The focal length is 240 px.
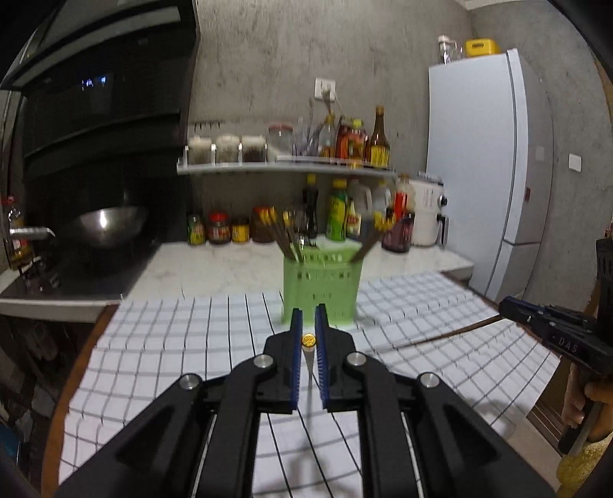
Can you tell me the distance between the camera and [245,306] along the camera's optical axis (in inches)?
18.98

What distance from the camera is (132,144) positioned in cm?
59.6

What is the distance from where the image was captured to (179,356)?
317mm

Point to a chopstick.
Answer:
(308,341)

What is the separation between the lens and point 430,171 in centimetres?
98.2

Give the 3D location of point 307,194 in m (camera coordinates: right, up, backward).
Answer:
(0.007, 0.242, -0.877)

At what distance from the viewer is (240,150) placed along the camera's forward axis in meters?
0.709

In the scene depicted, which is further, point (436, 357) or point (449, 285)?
point (449, 285)

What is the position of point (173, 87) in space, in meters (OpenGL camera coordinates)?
(-0.454, 0.586, -0.553)

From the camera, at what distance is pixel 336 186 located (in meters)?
0.869

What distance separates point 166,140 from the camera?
25.17 inches

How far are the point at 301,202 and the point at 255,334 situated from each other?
0.627 m

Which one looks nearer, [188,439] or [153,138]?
[188,439]

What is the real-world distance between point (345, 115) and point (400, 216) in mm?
468

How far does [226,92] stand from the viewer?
67.2 centimetres

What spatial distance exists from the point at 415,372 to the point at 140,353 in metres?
0.455

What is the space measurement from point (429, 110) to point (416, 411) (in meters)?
1.285

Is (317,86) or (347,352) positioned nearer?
(347,352)
